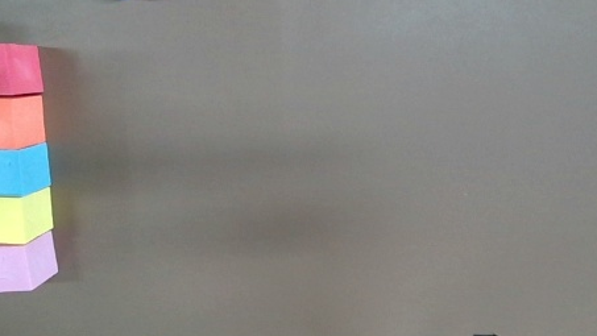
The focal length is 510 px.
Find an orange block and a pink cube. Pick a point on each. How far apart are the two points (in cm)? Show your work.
Orange block: pixel (0, 121), depth ~ 60.8 cm
Pink cube: pixel (15, 269), depth ~ 64.3 cm
Gap across the image ~ 18.5 cm
Depth gap = 64.3 - 60.8 = 3.5 cm
Total distance = sqrt(gap across the image**2 + depth gap**2) = sqrt(18.5**2 + 3.5**2) = 18.8 cm
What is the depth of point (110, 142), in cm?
67.4
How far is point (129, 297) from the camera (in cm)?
71.6
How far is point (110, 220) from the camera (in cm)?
69.4
